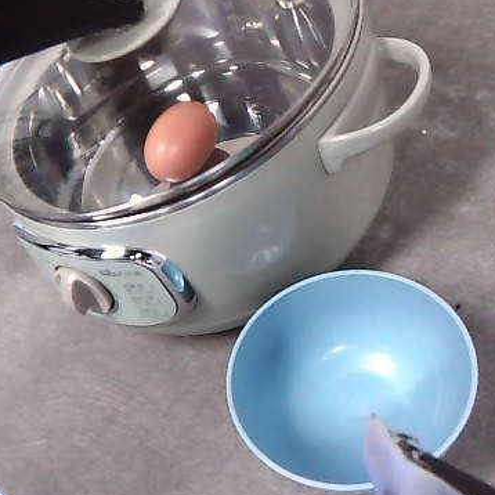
Operator: Gripper pointing at the brown egg with under 20 mm of offset from its axis? Answer yes or no.
Robot: No
Operator: Gripper pointing at the lid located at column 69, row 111 with under 40 mm of offset from its axis? Answer yes or no.
Robot: No
Operator: Could you estimate how far the lid is from the camera? Roughly is fine.
Robot: Approx. 455 mm
Operator: how much further does the gripper need to advance to be level with the brown egg
Roughly is fine.
Robot: Approx. 302 mm
